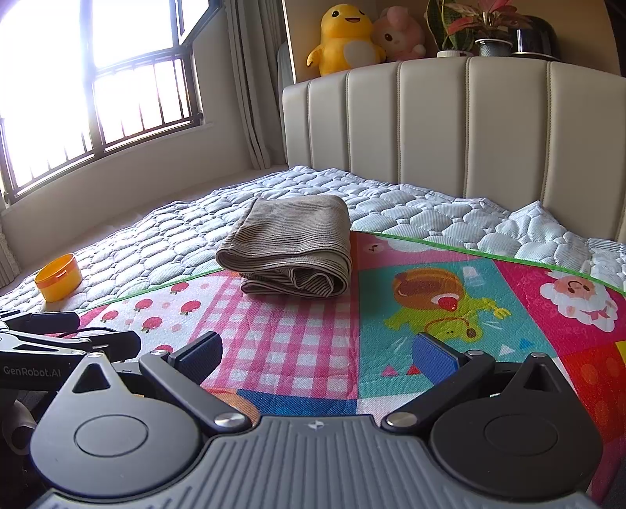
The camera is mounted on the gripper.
[request] the depth at point [294, 435]?
[reply] Its depth is about 5.3 centimeters.
[request] Compared with point [351, 57], is point [392, 162] farther from the camera? Return a boolean.
[reply] False
[request] Judging from the image, how far is point [294, 435] from point [312, 268]?
[reply] Best guess: 27.5 centimeters.
[request] In terms of depth, which comes first from the camera: point [159, 343] or point [527, 346]?
[reply] Should be point [527, 346].
